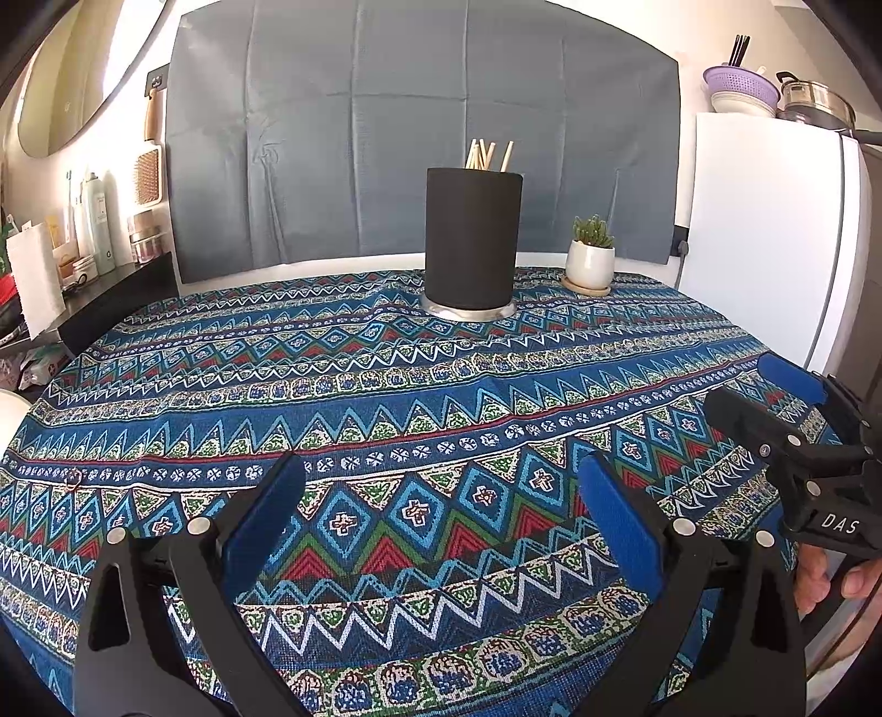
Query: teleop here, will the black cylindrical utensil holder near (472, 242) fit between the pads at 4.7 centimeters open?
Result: no
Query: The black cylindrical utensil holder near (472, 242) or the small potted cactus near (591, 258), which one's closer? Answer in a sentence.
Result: That would be the black cylindrical utensil holder.
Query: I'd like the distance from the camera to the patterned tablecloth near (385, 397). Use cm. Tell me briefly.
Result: About 24 centimeters.
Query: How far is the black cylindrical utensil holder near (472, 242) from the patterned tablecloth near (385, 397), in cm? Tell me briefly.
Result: Estimated: 19 centimeters.
